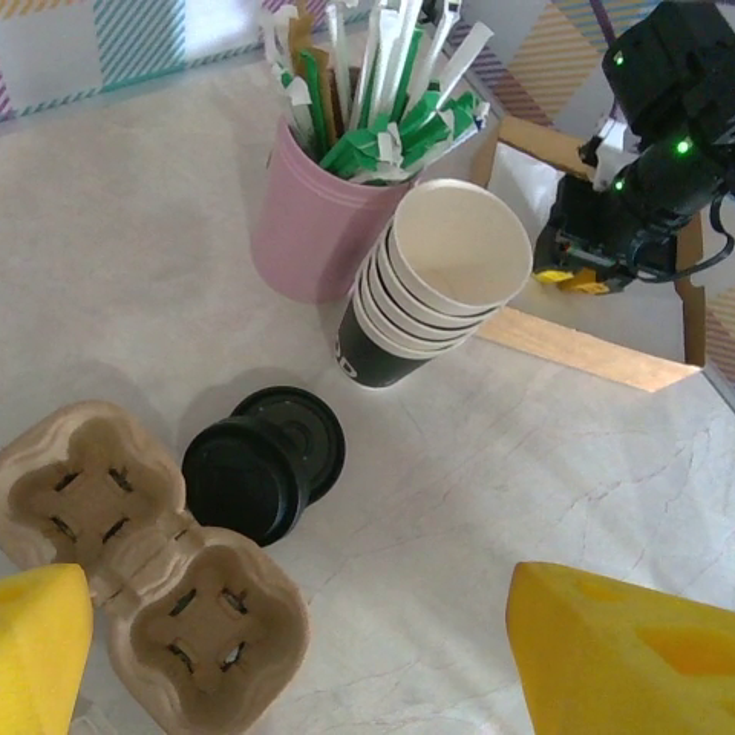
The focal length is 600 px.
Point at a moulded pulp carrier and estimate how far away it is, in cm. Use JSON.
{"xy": [141, 567], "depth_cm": 35.1}
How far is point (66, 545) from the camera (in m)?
0.374
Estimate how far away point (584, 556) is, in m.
0.483
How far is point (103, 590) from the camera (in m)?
0.347
